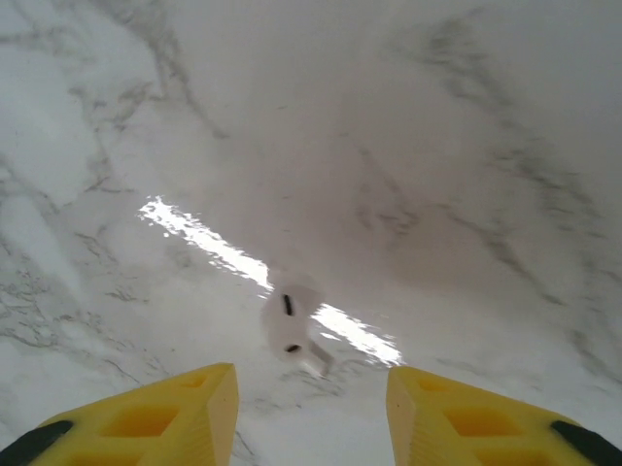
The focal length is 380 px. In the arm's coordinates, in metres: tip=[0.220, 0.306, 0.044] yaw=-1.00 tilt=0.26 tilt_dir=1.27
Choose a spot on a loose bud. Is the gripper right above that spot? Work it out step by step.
Loose bud: at (292, 329)
Where the gripper would land: (331, 316)
Gap right in the picture ≈ -0.013 m
Gap up in the picture ≈ -0.006 m
Picture right, in the arm's axes = (cos(yaw), sin(yaw)) = (cos(-1.00), sin(-1.00)) = (0.540, -0.841)
Picture up, in the arm's axes = (-sin(yaw), cos(yaw)) = (0.841, 0.540)
Move = gap right × picture right + gap up × picture up = -0.013 × (0.540, -0.841) + (-0.006) × (0.841, 0.540) = (-0.012, 0.008) m
New position = tip + move = (0.220, 0.306) + (-0.012, 0.008) = (0.208, 0.314) m
Length of the move = √((-0.012)² + 0.008²) = 0.014 m
Lined up (within 0.02 m)? 0.014 < 0.02, so yes
